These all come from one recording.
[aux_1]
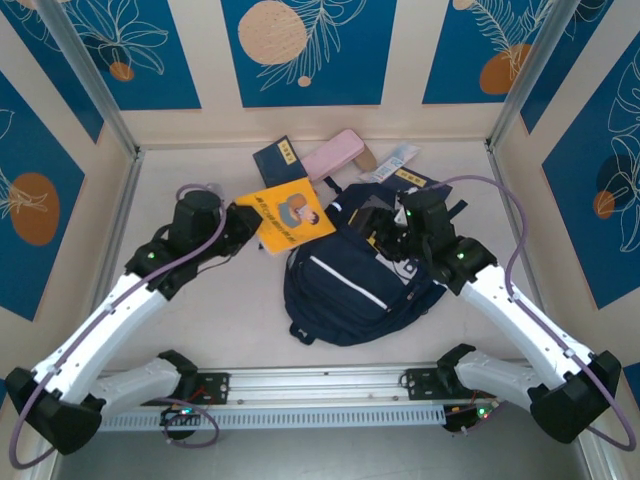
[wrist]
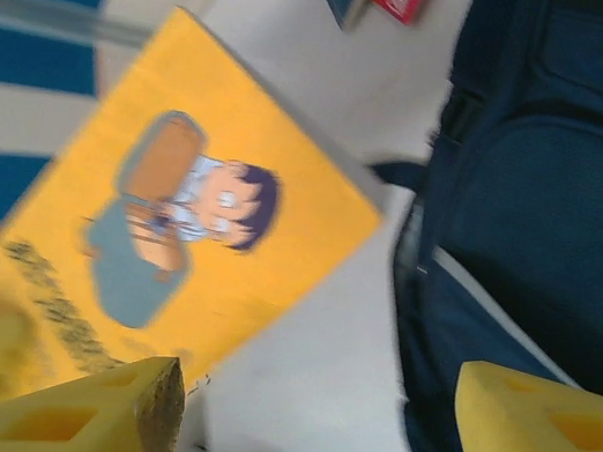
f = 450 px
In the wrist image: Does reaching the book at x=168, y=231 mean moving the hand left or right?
left
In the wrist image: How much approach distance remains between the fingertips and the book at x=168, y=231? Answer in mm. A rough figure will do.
116 millimetres
